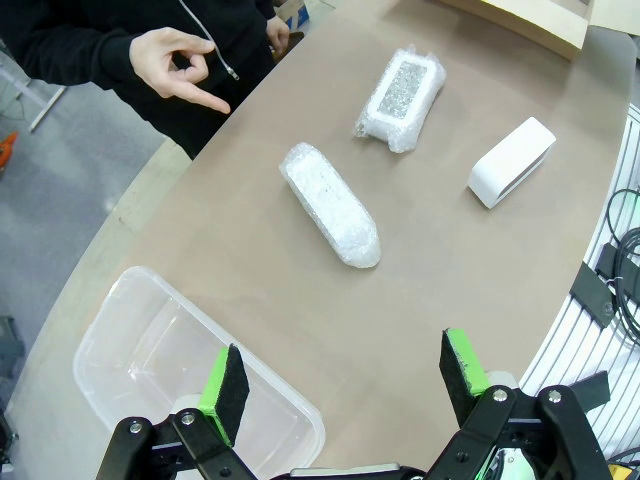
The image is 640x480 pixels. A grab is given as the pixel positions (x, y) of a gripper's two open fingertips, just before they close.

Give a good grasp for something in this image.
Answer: [[493, 143], [528, 184]]

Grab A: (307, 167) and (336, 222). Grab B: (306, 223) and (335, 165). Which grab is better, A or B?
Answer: B

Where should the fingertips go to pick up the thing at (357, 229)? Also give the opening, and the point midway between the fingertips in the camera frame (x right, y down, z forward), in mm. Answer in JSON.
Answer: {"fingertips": [[304, 221], [354, 187]], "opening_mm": 77, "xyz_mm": [14, -51, 457]}

